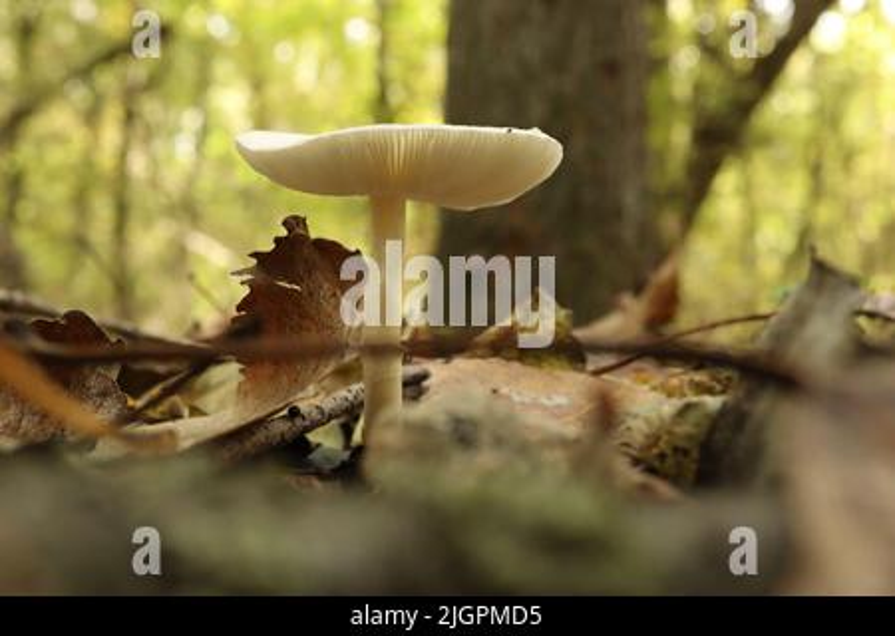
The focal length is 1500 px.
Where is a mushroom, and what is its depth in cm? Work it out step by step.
Pixel: (388, 193)
Endpoints: (364, 420), (456, 126)
Size in pixels = √((456 − 364)² + (420 − 126)²) = 308 px
Actual size ≈ 8.5 cm
Distance from the camera = focal length × actual size ÷ size in pixels = 1500 × 8.5 ÷ 308 = 41.4 cm
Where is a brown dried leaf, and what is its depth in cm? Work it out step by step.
Pixel: (275, 317)
Endpoints: (183, 450), (337, 243)
Size in pixels = √((337 − 183)² + (450 − 243)²) = 258 px
Actual size ≈ 6.0 cm
Distance from the camera = focal length × actual size ÷ size in pixels = 1500 × 6.0 ÷ 258 = 34.9 cm
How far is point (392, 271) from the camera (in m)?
0.426
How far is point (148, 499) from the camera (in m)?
0.241
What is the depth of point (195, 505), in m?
0.240
